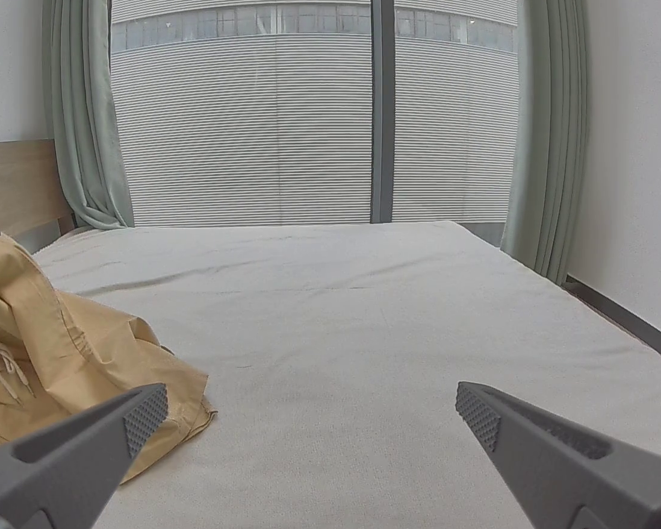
Question: In three-dimensional space, how far apart are pixel (79, 4) and pixel (286, 203)?
Answer: Around 4.8 feet, point to point.

Question: Camera distance of pixel (79, 4)?
Answer: About 2.9 feet.

Question: Camera distance of pixel (504, 105)?
Answer: I'd say 4.4 feet.

Question: How far from the camera would you say pixel (286, 203) is?
Answer: It's about 5.1 feet away.

Question: distance camera pixel (427, 254)
Answer: About 3.5 feet from the camera.

